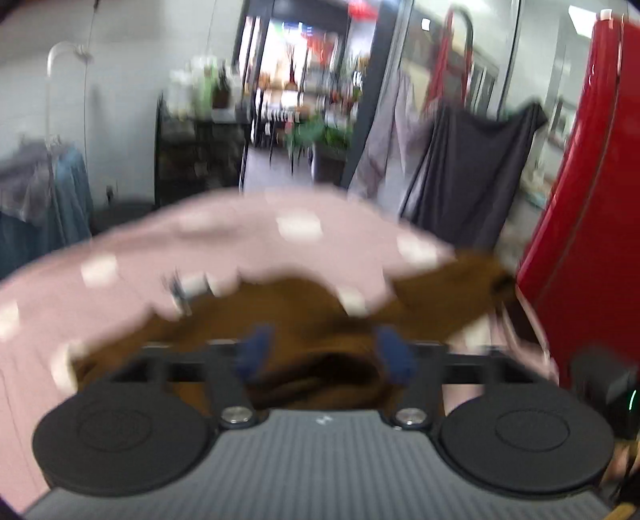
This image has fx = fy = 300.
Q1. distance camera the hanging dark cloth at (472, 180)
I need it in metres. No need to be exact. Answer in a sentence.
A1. Relative to the camera, the hanging dark cloth at (472, 180) sits at a depth of 1.2 m.

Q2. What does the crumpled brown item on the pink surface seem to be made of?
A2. Soft fabric

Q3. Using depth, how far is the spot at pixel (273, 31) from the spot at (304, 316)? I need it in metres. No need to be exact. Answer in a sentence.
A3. A string stretched from the spot at pixel (273, 31) to the spot at (304, 316) would measure 4.8 m.

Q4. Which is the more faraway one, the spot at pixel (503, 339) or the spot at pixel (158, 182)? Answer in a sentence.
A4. Checking the spot at pixel (503, 339) against the spot at pixel (158, 182), the farther from the camera turns out to be the spot at pixel (158, 182).

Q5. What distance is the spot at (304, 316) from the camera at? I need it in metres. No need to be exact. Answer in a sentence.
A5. Looking through the camera, the spot at (304, 316) is about 0.4 m away.

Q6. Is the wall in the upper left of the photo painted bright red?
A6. No, the wall in the upper left is white or pale grey.

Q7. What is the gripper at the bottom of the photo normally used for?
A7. Grasping and holding objects

